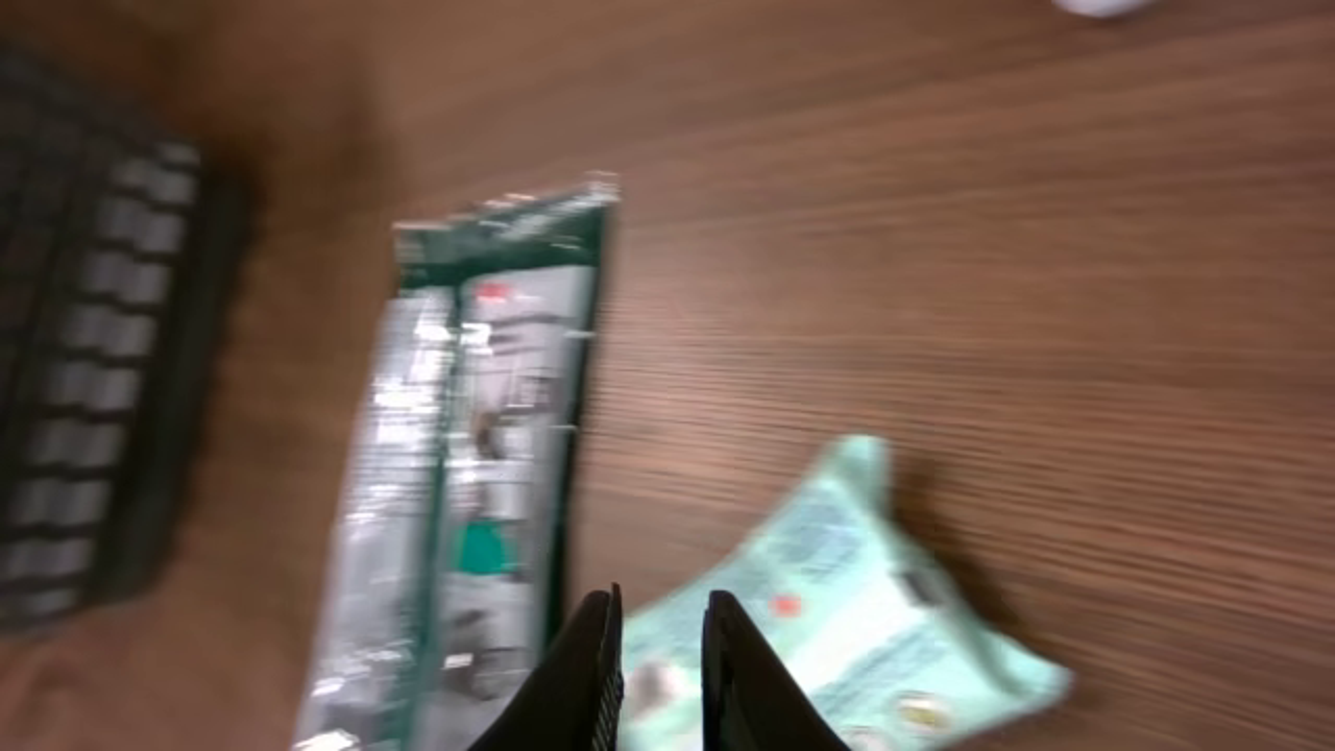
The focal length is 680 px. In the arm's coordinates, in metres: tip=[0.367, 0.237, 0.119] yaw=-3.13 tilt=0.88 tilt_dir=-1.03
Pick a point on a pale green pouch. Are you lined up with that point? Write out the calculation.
Pale green pouch: pixel (914, 679)
Spot straight below the gripper: (866, 602)
Gap right in the image: about 0.010 m
Gap up in the image: about -0.018 m
Image right, in the arm's axes = (cos(yaw), sin(yaw)) = (cos(-3.13), sin(-3.13)) = (-1.000, -0.012)
Image up, in the arm's axes = (-sin(yaw), cos(yaw)) = (0.012, -1.000)
Move = gap right * image right + gap up * image up = 0.010 * (-1.000, -0.012) + (-0.018) * (0.012, -1.000) = (-0.010, 0.018) m
New position = tip + move = (0.367, 0.237) + (-0.010, 0.018) = (0.357, 0.255) m
Distance to move = sqrt((-0.010)^2 + 0.018^2) = 0.021 m
Lined up (within 0.02 m)? 0.021 >= 0.02, so no
